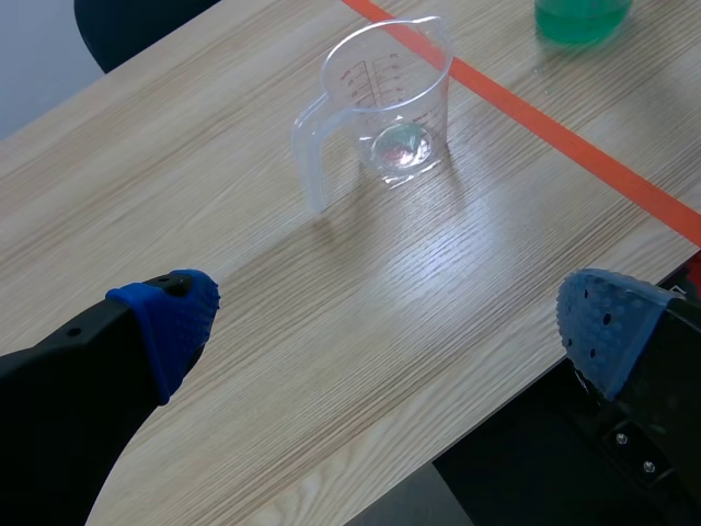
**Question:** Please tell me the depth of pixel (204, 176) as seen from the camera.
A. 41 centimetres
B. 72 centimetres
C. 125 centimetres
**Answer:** A

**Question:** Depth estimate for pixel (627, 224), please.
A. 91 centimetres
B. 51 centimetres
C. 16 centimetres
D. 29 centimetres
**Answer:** D

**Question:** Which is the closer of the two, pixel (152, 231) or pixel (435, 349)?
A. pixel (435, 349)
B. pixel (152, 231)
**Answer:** A

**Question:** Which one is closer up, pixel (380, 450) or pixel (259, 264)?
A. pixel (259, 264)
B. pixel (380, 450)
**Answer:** B

